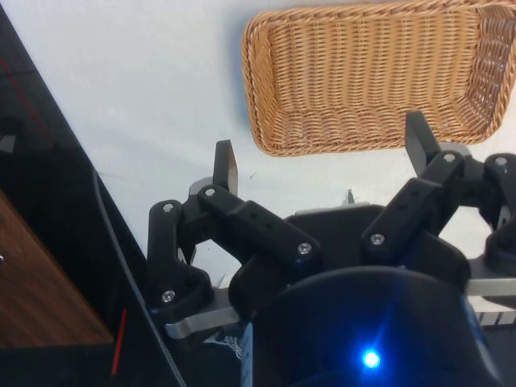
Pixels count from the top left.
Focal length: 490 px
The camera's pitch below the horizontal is 42 deg.
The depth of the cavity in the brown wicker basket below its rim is 2 inches.
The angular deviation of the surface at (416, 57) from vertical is 89 deg.
